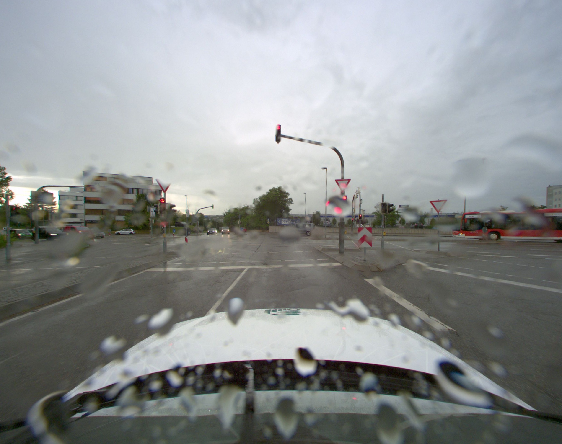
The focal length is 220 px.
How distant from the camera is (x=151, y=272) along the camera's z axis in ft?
24.4

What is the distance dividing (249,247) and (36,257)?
11.8m

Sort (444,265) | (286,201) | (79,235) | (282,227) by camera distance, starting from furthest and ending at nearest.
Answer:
1. (286,201)
2. (282,227)
3. (79,235)
4. (444,265)

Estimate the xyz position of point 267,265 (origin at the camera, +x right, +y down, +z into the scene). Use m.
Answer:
(-0.53, 1.62, 8.39)

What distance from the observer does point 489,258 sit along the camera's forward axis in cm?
1123

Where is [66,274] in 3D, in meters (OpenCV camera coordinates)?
(-7.31, 1.77, 7.43)

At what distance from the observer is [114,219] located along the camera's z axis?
205 ft

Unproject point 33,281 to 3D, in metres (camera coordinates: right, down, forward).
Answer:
(-7.50, 1.77, 6.61)

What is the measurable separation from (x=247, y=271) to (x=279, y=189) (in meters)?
48.9

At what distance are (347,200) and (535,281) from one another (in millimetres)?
5826

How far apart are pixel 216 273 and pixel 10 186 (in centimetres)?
4497

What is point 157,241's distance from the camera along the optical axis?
34.4 metres

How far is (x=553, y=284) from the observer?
6116mm

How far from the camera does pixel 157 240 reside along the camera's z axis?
34.4 meters

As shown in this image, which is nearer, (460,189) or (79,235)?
(460,189)

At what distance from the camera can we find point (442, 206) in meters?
12.5

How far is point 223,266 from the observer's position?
8275 millimetres

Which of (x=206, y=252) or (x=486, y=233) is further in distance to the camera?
(x=486, y=233)

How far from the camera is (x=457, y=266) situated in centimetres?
848

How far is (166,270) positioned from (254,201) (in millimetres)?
57137

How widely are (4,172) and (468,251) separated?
57.5 meters

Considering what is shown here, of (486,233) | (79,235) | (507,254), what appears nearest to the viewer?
(507,254)
